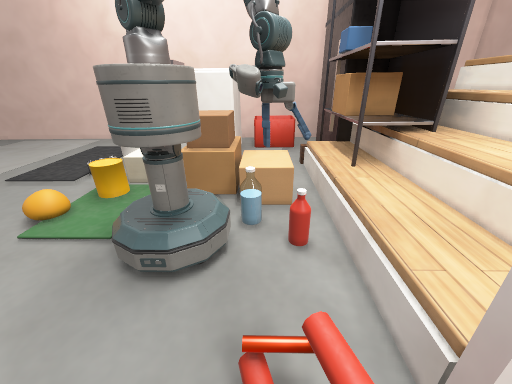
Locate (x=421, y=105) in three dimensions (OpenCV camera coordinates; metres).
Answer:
(1.087, -0.568, 1.532)

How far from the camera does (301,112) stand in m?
3.347

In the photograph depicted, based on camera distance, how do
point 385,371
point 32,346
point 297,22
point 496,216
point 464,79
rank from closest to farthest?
point 385,371
point 32,346
point 496,216
point 464,79
point 297,22

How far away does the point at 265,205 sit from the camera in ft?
5.001

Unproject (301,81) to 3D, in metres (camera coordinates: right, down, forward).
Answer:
(0.620, -1.506, 3.180)

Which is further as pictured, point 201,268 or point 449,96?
point 449,96

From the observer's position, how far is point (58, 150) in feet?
9.615

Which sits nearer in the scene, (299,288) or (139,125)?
(139,125)

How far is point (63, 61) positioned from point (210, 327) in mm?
4084

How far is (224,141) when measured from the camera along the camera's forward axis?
159.7 centimetres

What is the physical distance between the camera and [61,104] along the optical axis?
11.132ft

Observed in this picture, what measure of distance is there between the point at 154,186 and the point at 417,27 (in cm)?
195.3

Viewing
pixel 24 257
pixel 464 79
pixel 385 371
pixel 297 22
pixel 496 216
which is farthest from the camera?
pixel 297 22

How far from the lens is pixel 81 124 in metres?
3.505

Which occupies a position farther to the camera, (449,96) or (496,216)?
(449,96)

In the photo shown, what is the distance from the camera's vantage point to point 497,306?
0.388 m

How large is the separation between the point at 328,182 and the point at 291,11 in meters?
2.589

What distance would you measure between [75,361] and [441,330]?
978 millimetres

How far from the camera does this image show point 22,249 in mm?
1143

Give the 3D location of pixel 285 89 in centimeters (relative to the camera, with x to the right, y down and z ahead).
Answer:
(6.4, -22.4, 51.0)

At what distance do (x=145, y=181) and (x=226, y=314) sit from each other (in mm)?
1452

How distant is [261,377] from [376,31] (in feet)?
5.137

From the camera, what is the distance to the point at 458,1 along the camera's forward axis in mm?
1241
